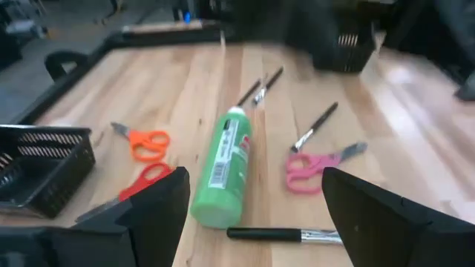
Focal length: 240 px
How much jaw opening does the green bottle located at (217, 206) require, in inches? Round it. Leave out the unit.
2
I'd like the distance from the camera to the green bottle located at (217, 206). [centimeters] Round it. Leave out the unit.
21
